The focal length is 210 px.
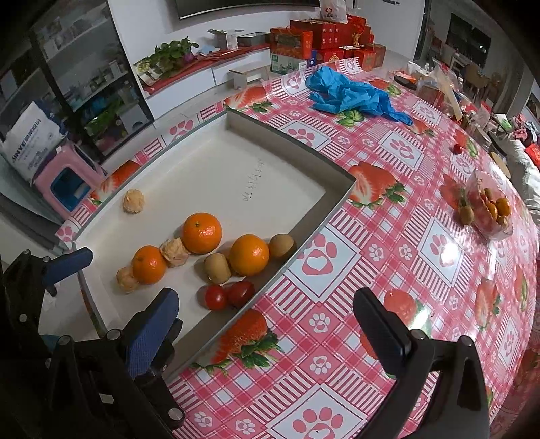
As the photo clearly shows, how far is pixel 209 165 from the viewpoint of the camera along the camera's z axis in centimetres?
25.3

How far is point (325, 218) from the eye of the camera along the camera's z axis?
0.176m

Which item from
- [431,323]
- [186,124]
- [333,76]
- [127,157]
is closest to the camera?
[431,323]

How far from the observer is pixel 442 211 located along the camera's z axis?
0.211 meters

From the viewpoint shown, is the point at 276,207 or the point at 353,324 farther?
the point at 276,207

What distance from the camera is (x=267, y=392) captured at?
0.472 feet

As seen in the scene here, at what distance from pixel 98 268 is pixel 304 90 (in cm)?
45.9

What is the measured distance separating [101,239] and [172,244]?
13.9 cm

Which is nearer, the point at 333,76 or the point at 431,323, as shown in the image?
the point at 431,323

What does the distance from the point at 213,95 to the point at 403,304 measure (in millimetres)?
1727

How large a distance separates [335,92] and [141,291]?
43.9 cm

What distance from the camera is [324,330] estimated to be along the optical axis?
0.166 metres

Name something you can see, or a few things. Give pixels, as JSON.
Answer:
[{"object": "lone tomato", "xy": [457, 149]}, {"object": "white tray", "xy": [338, 203]}]

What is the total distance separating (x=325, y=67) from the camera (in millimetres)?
323

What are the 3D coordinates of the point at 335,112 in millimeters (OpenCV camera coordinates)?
(120, -201, 296)

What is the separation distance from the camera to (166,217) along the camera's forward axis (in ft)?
0.732

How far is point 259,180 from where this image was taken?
0.776 ft

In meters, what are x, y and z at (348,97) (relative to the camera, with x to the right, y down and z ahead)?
(0.146, -0.233, 0.285)
